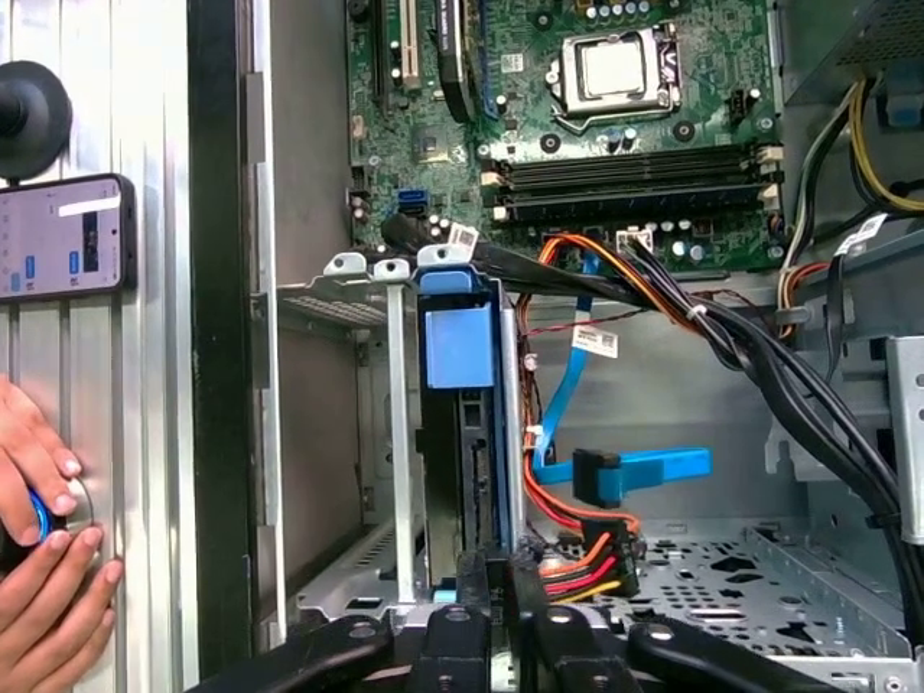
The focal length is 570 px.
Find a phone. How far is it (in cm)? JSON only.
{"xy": [67, 237], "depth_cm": 37.5}
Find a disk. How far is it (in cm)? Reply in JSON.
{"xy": [462, 433], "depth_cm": 19.4}
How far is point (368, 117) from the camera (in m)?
0.345
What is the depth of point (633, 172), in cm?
31.5
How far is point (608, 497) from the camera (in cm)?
19.9
